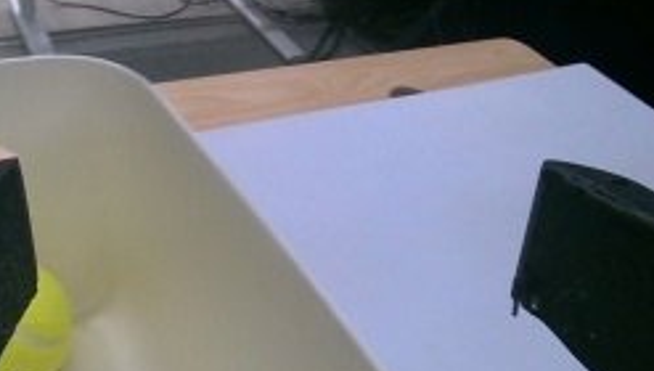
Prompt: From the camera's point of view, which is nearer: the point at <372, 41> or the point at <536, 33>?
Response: the point at <536, 33>

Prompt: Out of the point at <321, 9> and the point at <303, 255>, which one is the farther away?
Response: the point at <321, 9>

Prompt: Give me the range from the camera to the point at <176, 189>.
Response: 21.2 centimetres

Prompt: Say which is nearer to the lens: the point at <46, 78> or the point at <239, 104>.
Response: the point at <46, 78>

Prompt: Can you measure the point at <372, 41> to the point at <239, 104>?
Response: 169.3 centimetres

